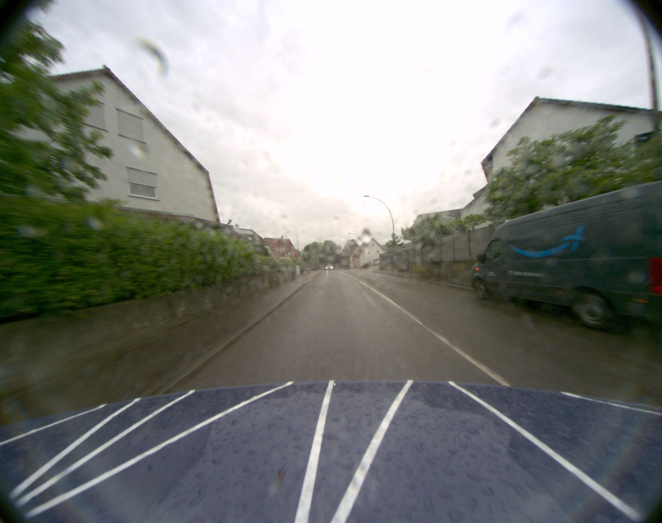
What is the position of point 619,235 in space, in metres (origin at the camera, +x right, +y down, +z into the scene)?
(5.00, -0.49, 4.04)

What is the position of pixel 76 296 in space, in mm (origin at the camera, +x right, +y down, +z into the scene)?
(-3788, 473, 3442)

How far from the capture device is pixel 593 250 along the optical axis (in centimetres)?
446

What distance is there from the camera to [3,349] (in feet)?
8.97

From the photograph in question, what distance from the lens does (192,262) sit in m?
6.06

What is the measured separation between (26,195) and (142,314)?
99.3 inches

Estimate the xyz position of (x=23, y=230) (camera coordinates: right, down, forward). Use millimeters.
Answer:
(-3796, -417, 2860)

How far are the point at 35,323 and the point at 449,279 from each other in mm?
17617

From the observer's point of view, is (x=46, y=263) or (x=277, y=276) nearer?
(x=46, y=263)

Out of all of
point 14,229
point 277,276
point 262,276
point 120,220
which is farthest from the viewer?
point 277,276

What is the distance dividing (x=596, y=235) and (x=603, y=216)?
350 millimetres

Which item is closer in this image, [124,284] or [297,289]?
[124,284]

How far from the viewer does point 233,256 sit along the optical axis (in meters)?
8.56

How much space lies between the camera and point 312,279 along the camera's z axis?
23.1m

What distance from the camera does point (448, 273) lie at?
1665cm

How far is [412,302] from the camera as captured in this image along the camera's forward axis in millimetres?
8867

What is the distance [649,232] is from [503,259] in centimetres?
324

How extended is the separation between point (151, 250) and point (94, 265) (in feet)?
3.62

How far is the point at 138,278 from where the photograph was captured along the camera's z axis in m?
4.39

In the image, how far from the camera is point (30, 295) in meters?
2.89

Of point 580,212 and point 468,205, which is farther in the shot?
point 468,205

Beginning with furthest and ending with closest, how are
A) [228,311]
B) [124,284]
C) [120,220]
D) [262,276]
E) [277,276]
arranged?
1. [277,276]
2. [262,276]
3. [228,311]
4. [120,220]
5. [124,284]

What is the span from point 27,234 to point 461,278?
56.0 feet
